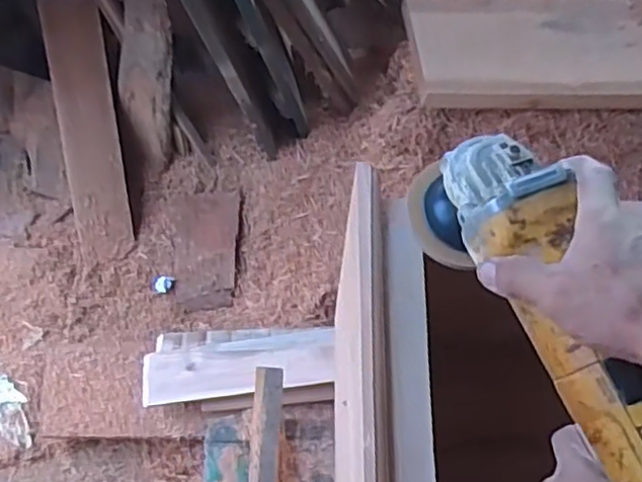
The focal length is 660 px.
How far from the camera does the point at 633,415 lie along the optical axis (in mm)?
362

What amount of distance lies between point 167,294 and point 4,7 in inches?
25.97

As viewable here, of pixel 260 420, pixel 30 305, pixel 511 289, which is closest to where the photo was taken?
pixel 511 289

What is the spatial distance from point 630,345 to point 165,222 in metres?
1.209

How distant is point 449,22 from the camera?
123.4 centimetres

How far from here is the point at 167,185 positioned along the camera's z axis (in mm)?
1452

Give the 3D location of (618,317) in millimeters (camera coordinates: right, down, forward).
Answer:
(154, 40, 342)

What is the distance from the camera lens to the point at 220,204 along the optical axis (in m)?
1.407

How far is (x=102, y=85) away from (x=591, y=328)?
47.73 inches

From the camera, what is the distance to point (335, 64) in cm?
124.2

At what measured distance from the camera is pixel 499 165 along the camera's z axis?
44.0 cm

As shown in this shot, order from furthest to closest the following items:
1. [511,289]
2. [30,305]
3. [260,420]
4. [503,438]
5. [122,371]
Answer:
1. [30,305]
2. [122,371]
3. [260,420]
4. [503,438]
5. [511,289]

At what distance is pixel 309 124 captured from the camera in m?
1.338

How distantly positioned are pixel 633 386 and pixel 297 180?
1012 mm

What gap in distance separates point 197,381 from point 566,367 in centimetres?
86.1

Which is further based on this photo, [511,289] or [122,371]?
[122,371]

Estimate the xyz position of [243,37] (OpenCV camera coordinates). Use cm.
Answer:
(-12.2, -31.6, 105.9)

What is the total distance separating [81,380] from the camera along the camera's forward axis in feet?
3.954

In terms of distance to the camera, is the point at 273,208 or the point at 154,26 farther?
the point at 273,208

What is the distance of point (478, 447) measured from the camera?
2.474 feet

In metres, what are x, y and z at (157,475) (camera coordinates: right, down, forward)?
(-0.323, 0.462, 1.254)

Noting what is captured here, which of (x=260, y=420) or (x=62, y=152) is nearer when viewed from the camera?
(x=260, y=420)

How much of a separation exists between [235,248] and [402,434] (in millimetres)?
952
